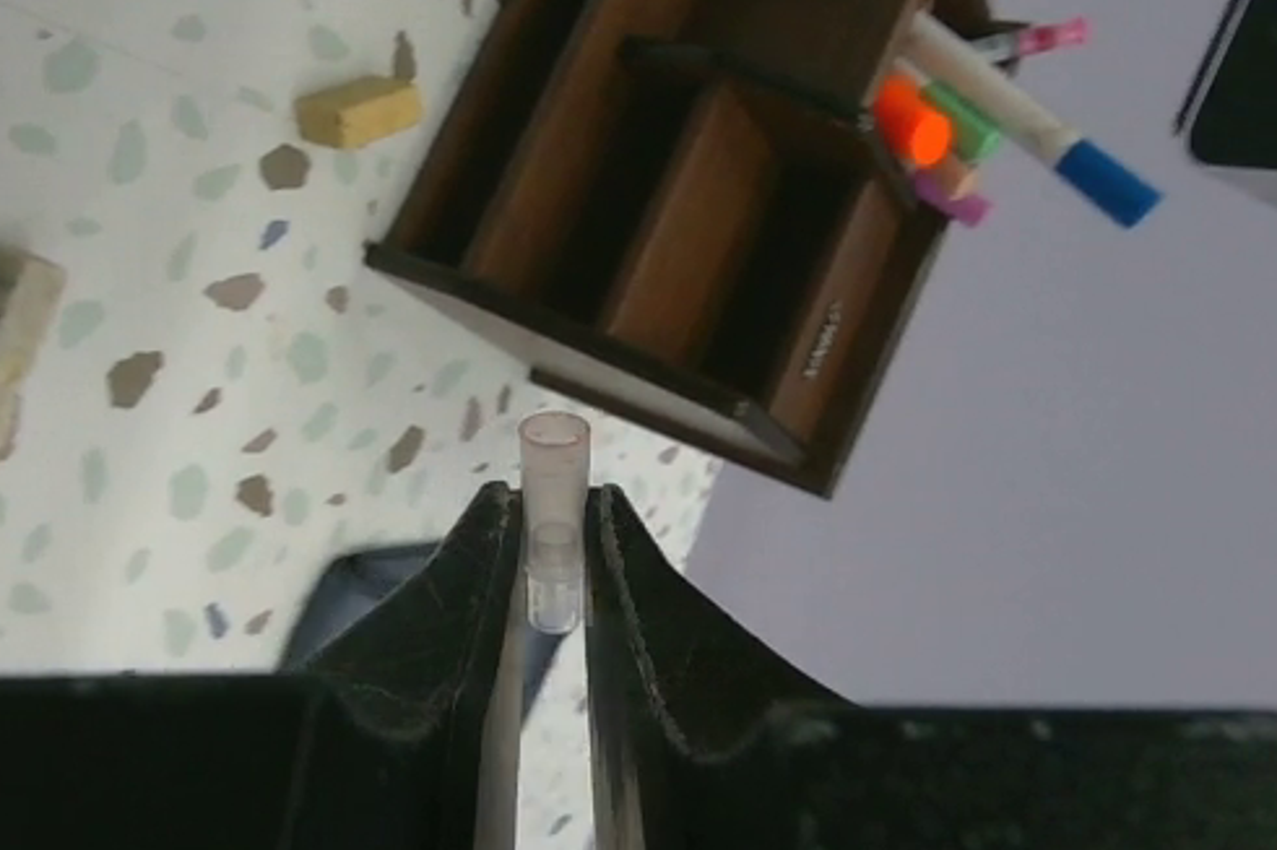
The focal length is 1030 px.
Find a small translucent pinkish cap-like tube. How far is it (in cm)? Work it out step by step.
Pixel: (555, 443)
Edge pixels: (555, 412), (555, 632)
Size in the image = 632 - 412 = 220 px
Physical size ≈ 3.1 cm
Distance = focal length × physical size / size in the image = 1030 × 3.1 / 220 = 14.5 cm
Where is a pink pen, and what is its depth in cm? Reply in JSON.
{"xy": [1000, 48], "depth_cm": 37.6}
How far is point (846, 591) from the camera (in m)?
0.634
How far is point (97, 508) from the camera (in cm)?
29.9
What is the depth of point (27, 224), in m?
0.256
